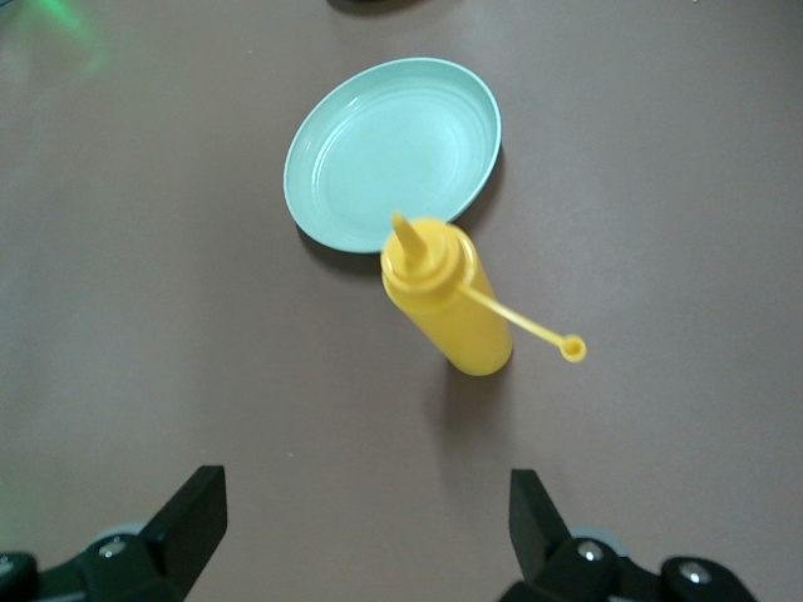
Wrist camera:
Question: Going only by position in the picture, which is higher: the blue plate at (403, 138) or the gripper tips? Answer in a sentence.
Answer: The blue plate at (403, 138) is higher in the picture.

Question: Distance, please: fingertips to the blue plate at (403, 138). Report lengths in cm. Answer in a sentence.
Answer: Distance is 34.8cm.

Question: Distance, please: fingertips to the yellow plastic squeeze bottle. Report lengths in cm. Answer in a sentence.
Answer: Distance is 9.6cm.

